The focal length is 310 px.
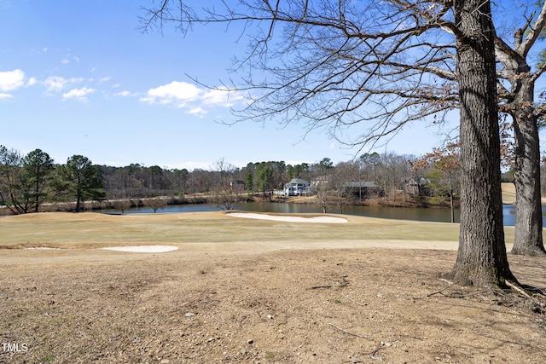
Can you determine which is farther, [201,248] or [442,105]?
[201,248]

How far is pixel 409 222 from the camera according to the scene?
62.5ft

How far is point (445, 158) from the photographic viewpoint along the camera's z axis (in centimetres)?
865

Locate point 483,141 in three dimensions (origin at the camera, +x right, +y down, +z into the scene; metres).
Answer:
(2.74, -0.53, 3.99)

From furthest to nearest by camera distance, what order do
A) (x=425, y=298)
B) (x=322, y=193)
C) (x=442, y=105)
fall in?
(x=322, y=193), (x=442, y=105), (x=425, y=298)

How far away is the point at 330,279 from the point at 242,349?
2.19m

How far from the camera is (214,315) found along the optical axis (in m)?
3.00

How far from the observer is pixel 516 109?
709 centimetres

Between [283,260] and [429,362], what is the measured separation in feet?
12.9

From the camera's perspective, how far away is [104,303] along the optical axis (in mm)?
3270

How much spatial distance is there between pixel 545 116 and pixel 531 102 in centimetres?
85

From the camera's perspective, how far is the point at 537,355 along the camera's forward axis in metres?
2.37

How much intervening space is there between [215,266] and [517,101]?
302 inches

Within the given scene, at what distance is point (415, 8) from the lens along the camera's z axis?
4.05m

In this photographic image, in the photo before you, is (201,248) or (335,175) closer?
(201,248)

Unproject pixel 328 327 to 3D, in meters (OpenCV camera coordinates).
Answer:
(0.49, 1.31, 2.75)

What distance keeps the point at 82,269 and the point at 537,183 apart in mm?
9925

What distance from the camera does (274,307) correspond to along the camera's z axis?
3.23 metres

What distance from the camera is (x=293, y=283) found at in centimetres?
410

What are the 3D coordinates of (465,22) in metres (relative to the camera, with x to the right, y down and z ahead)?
(2.60, -2.16, 4.14)

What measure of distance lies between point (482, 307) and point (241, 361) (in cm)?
268

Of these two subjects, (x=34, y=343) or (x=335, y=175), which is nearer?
(x=34, y=343)

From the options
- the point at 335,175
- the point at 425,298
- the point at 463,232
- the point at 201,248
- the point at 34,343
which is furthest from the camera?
the point at 335,175
